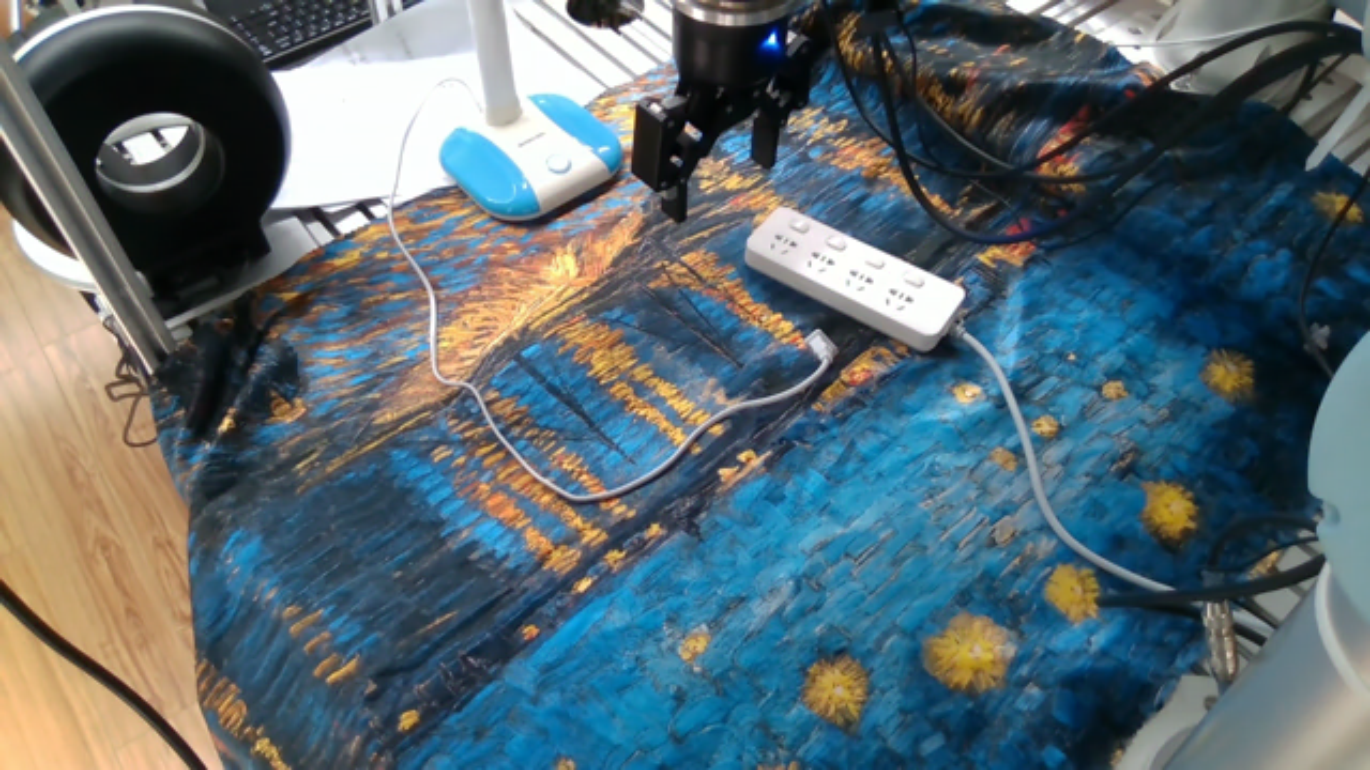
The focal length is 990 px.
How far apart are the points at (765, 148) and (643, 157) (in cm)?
11.7
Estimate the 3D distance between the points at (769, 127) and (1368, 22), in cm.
42.3
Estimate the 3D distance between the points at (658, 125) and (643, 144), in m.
0.025
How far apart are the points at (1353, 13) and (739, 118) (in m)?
0.391
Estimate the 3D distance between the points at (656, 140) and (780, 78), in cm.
13.5
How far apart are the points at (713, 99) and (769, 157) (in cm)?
10.4
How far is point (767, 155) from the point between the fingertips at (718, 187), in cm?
4.6
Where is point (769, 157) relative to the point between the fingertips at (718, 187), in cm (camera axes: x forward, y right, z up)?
0.5, 3.9, 2.4
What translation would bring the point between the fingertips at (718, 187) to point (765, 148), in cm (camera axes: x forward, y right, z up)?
0.4, 3.6, 3.0
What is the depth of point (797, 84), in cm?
71.0
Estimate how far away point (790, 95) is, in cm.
72.8
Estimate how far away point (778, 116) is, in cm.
71.8
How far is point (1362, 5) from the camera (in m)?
0.351
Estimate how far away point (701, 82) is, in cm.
64.0
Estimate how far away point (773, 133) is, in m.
0.731
